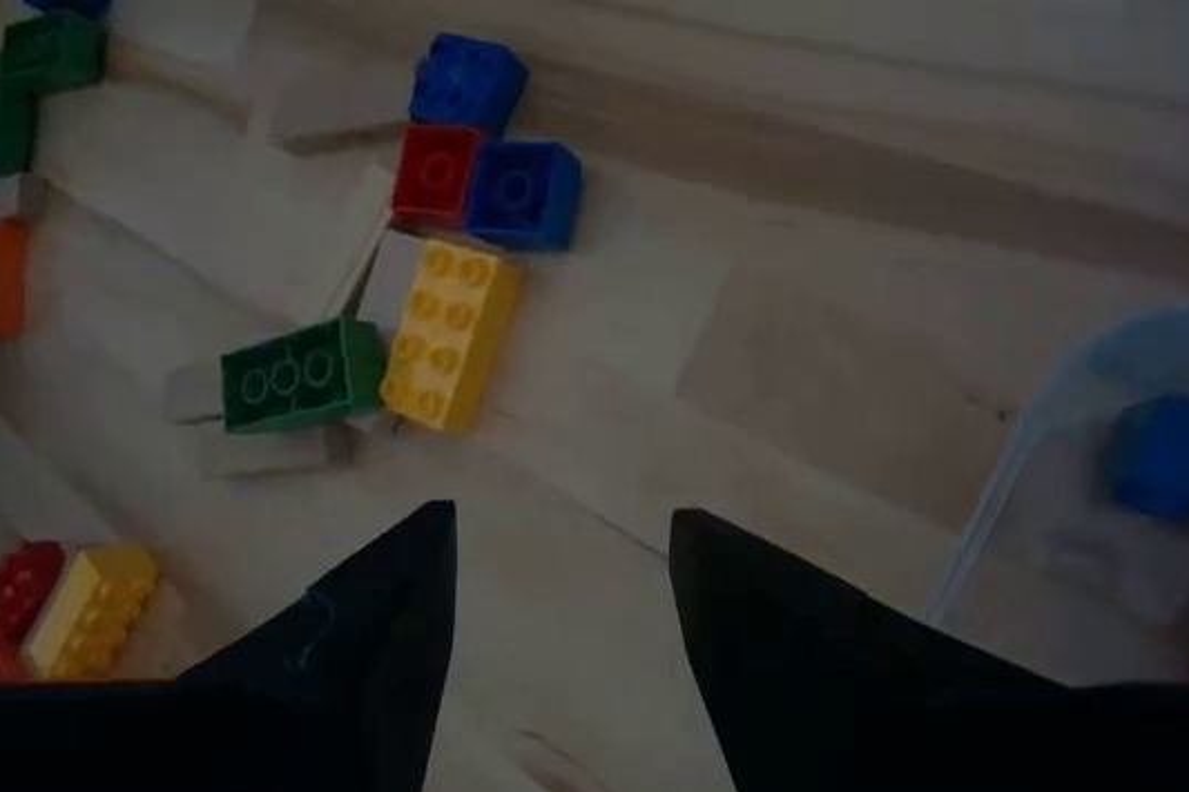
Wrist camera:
Query: check: width of the blue brick < 6 cm? True or false?
Result: True.
Query: What's the distance from my viewpoint to the blue brick?
Result: The blue brick sits about 24.4 cm away.
